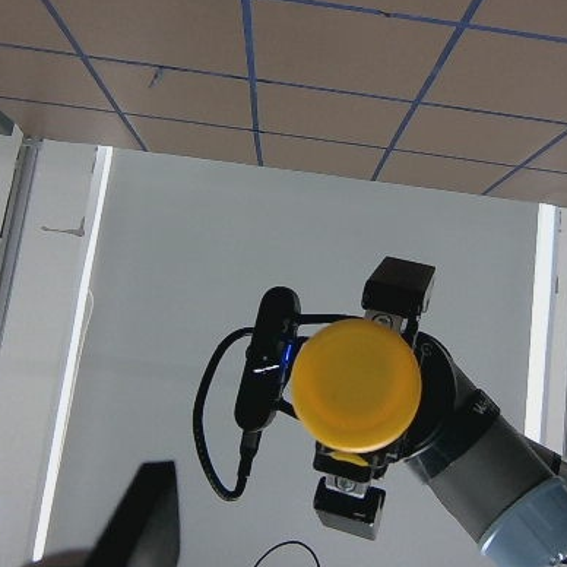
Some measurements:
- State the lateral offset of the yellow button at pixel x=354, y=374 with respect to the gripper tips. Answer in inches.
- Left 0.2 inches.
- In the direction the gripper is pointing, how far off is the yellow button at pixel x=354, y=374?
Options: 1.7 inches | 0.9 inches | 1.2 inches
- 1.7 inches
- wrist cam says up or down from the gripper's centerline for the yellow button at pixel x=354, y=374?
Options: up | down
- up
